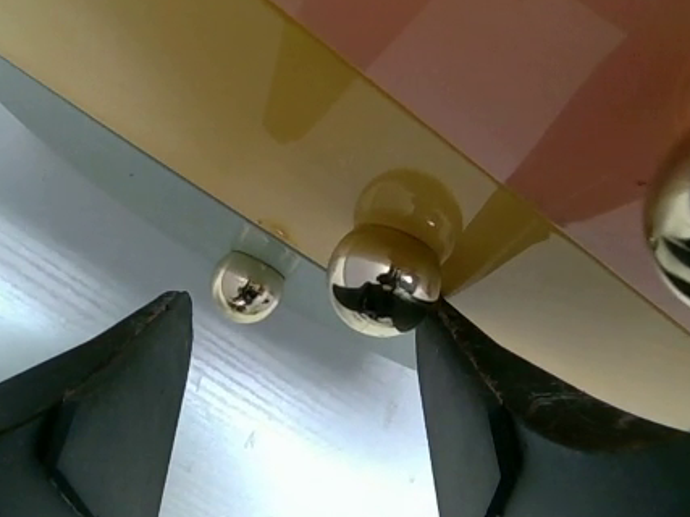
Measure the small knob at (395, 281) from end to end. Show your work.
Physical span ~ 2.3 cm
Edges: (328, 281), (440, 281)
Span in pixels = 440 - 328 = 112 px
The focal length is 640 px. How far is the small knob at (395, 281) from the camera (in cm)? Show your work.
Depth = focal length * physical span / span in pixels = 640 * 2.3 / 112 = 13.1 cm
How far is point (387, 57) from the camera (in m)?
0.092
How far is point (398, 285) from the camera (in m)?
0.127
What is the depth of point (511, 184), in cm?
10.5
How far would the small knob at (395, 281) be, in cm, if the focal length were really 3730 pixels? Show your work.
Depth = focal length * physical span / span in pixels = 3730 * 2.3 / 112 = 76.6 cm
